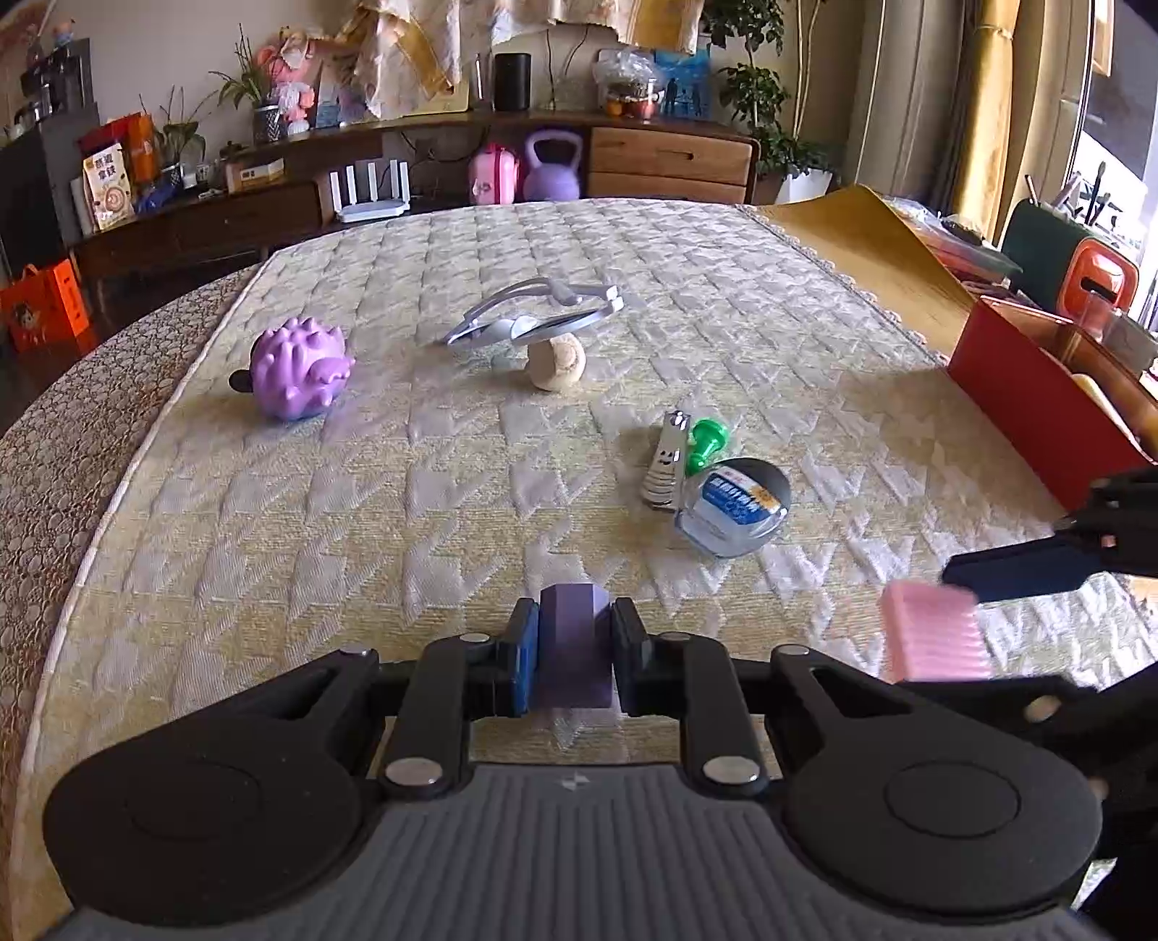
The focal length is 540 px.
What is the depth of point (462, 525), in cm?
20.4
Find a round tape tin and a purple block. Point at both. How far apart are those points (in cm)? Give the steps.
Round tape tin: at (735, 507), depth ≈ 19.4 cm
Purple block: at (572, 652), depth ≈ 13.6 cm
Difference across the image ≈ 6.9 cm
Depth difference = 19.4 − 13.6 = 5.8 cm
Distance = √(difference across the image² + depth difference²) = √(6.9² + 5.8²) = 9.0 cm
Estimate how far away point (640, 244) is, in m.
0.44
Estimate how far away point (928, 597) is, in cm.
14.1
